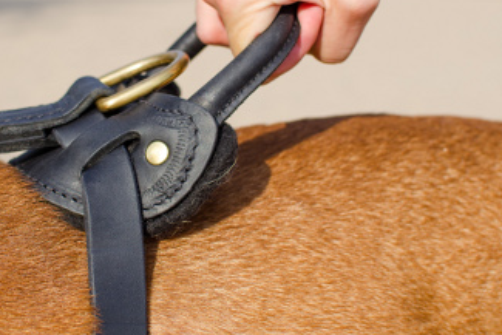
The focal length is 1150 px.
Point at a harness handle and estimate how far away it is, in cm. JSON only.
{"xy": [243, 64], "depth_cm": 56.7}
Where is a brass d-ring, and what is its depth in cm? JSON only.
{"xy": [147, 82], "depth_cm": 56.9}
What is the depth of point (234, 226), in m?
0.583
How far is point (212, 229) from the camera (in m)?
0.582
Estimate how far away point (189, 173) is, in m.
0.544
